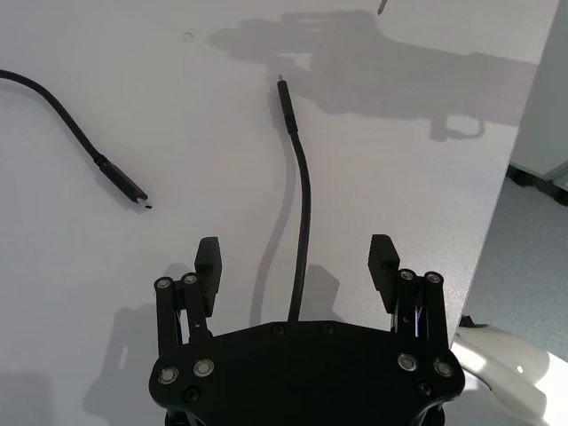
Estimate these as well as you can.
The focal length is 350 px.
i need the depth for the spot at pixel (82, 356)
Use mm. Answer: 149
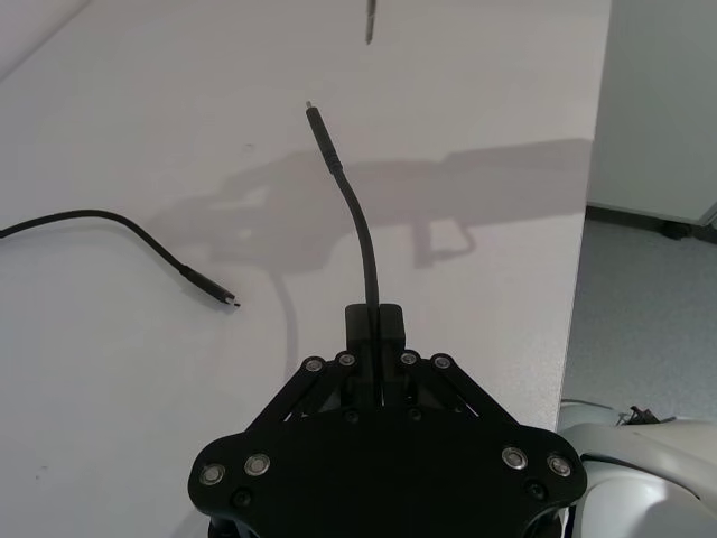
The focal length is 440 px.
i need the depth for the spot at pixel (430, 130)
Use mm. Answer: 342
